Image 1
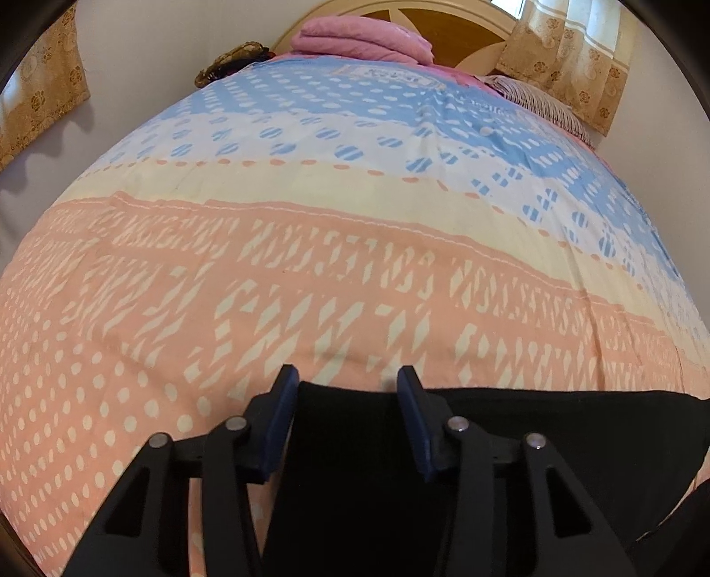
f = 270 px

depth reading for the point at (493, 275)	18 centimeters
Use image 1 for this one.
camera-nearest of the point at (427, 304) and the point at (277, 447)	The point at (277, 447)
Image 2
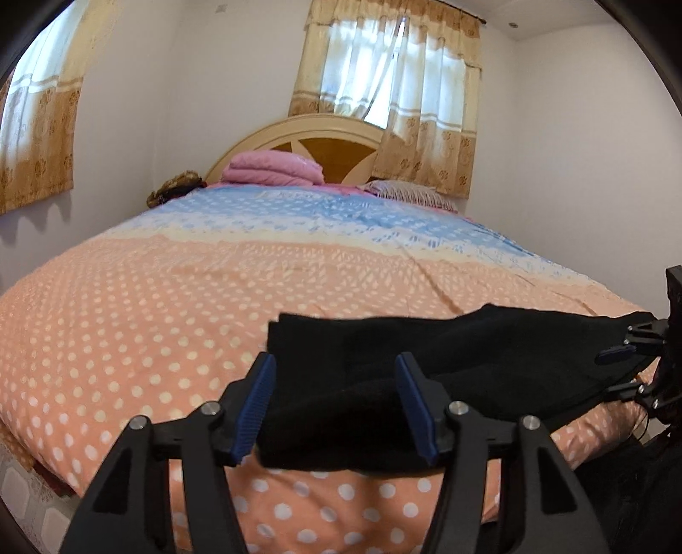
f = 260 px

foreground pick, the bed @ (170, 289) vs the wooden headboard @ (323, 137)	The bed
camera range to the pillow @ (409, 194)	157 centimeters
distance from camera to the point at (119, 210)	126 centimeters
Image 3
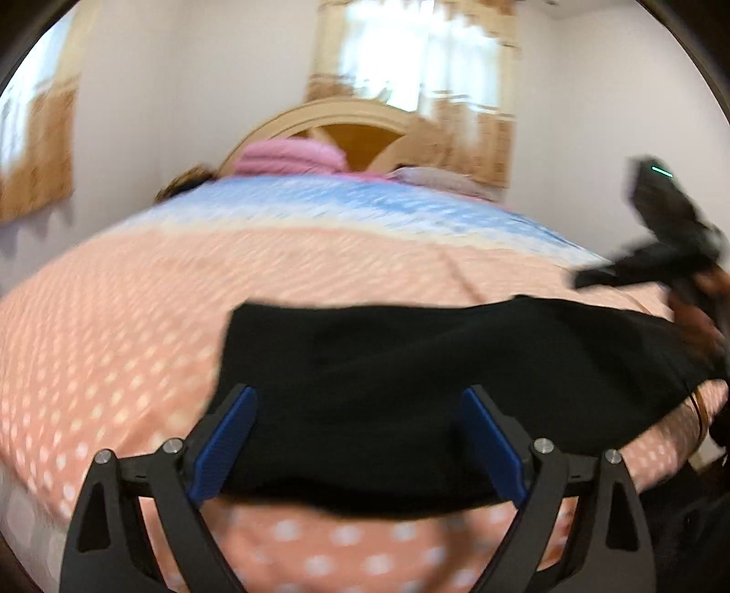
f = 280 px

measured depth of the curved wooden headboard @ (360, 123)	153 centimeters
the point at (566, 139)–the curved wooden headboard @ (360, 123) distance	162 centimeters
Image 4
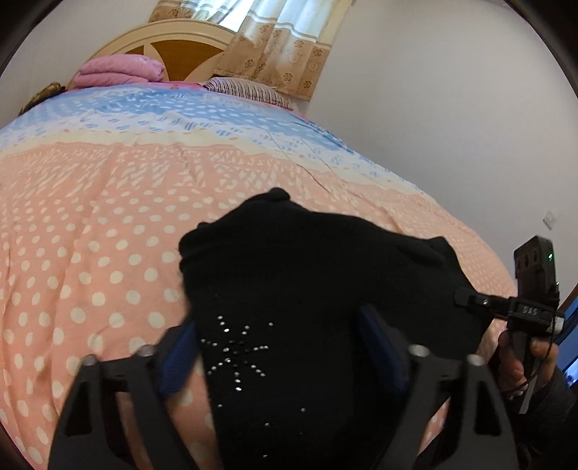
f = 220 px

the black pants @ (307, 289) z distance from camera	12 centimeters
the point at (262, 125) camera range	58 centimeters
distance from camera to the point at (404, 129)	130 centimeters
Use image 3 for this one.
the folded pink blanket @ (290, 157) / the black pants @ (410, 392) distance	147 centimeters
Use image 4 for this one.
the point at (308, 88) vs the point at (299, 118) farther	The point at (308, 88)
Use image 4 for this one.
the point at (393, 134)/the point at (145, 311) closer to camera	The point at (145, 311)
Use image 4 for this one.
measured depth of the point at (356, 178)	47 centimeters
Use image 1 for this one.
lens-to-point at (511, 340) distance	16 centimeters
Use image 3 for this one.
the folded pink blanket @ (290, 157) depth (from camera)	127 centimeters
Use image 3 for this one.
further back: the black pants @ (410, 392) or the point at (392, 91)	The point at (392, 91)
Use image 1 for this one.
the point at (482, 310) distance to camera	17 centimeters
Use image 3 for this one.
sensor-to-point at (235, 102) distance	140 centimeters
